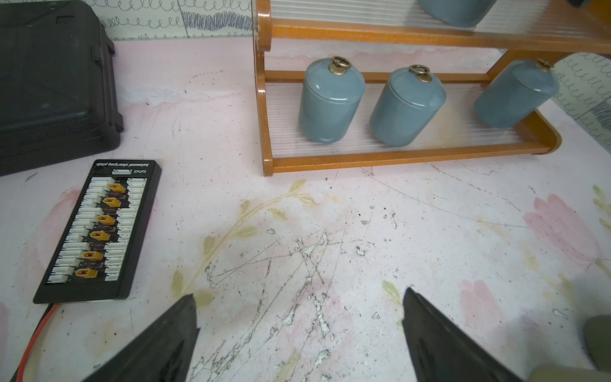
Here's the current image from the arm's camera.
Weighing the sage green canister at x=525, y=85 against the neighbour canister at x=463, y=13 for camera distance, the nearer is the neighbour canister.
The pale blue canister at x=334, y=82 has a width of seven centimetres.
